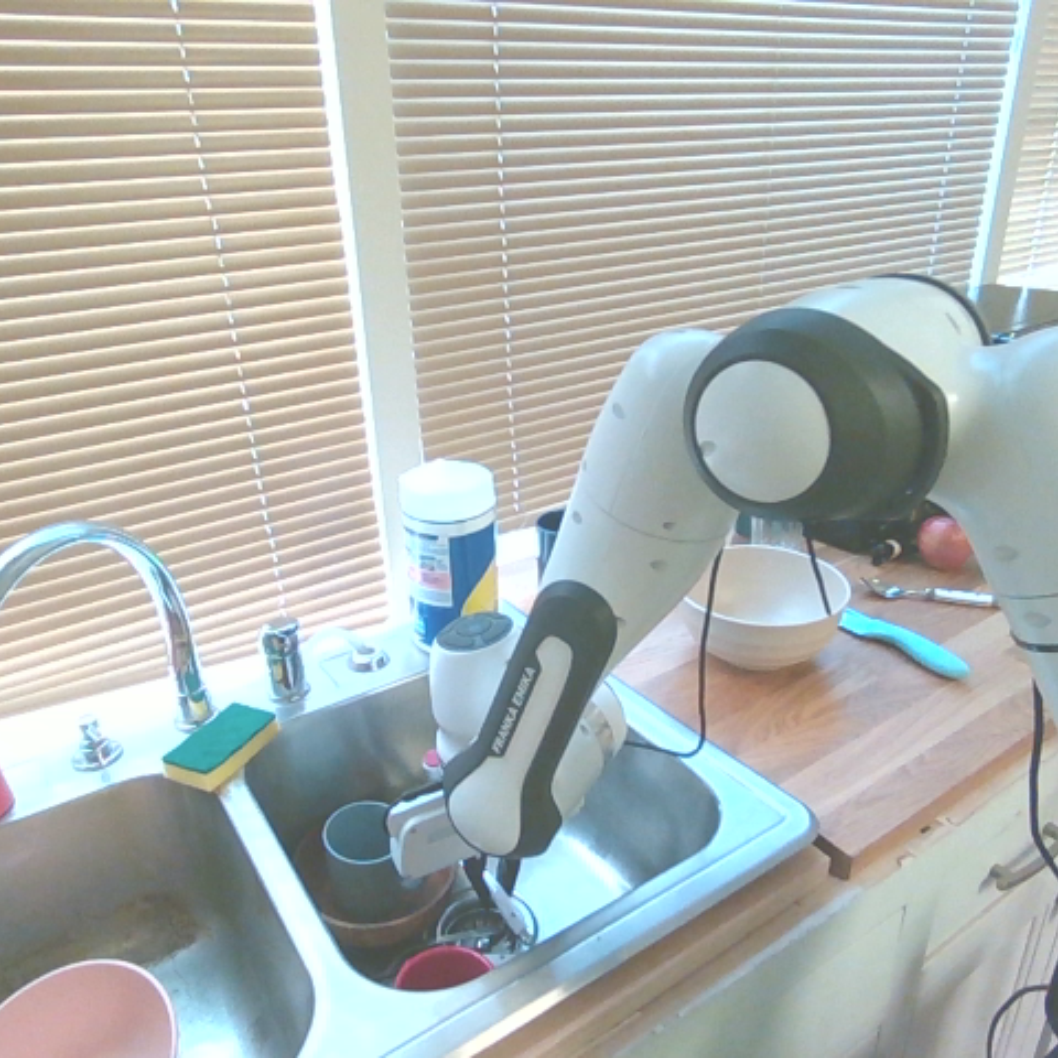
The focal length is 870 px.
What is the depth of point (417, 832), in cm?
80.3
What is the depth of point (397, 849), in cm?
80.4
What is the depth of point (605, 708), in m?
0.719
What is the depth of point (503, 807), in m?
0.637
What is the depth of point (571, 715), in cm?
59.3
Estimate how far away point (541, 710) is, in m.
0.602
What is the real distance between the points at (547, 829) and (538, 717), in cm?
9.8
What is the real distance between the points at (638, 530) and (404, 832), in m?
0.405
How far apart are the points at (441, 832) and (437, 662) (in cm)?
18.7
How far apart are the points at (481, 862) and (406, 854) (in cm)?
9.4
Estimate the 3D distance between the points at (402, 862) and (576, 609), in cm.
38.0
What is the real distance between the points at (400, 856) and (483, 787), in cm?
21.3
